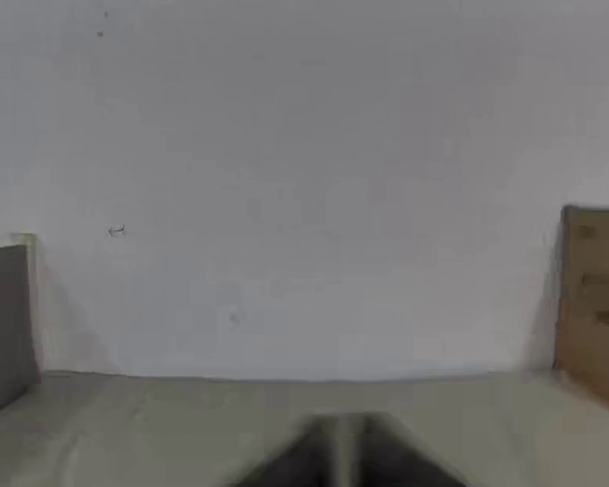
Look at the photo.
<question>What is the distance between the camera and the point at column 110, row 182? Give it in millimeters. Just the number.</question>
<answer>1095</answer>
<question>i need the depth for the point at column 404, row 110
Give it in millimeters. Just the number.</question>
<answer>1111</answer>
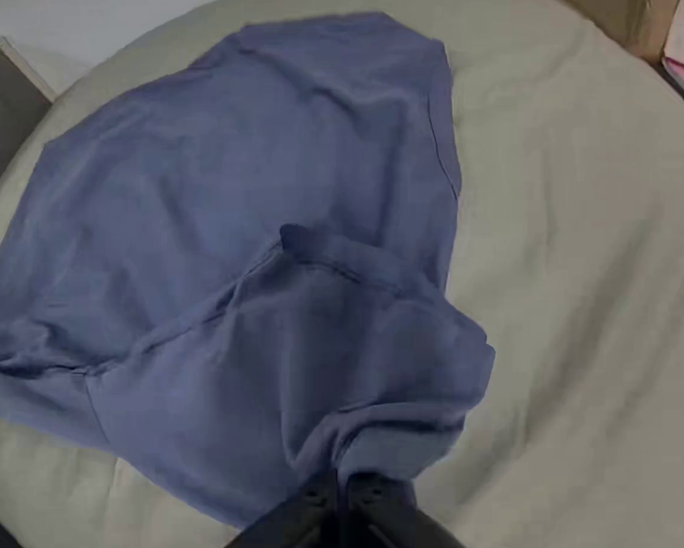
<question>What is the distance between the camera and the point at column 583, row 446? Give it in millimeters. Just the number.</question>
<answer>122</answer>
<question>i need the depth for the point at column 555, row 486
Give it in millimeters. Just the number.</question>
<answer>117</answer>
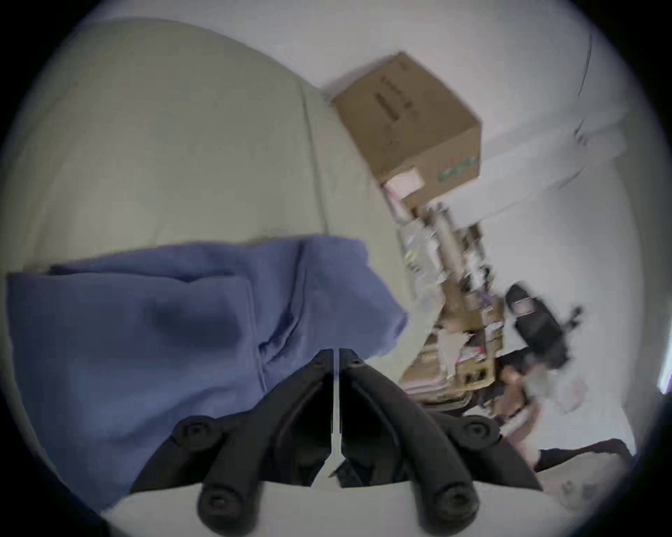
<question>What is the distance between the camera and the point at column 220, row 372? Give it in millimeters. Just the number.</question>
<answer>115</answer>
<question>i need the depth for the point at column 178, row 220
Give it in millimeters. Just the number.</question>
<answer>132</answer>
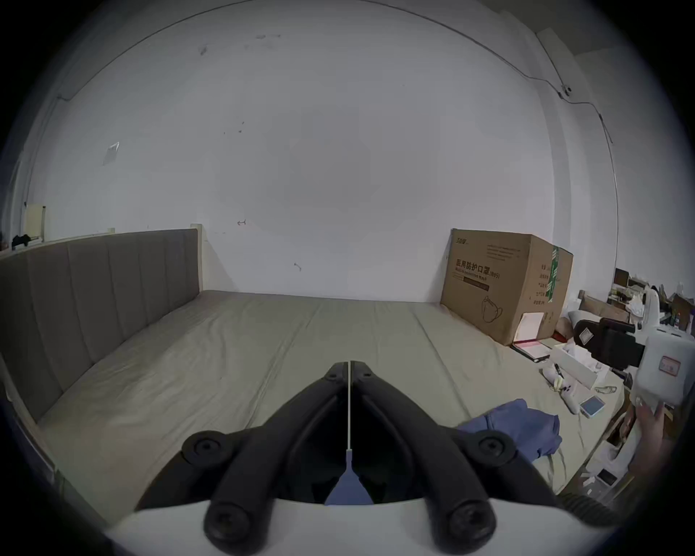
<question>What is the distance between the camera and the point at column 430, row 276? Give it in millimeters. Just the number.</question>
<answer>1239</answer>
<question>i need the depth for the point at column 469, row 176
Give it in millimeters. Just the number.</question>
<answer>1112</answer>
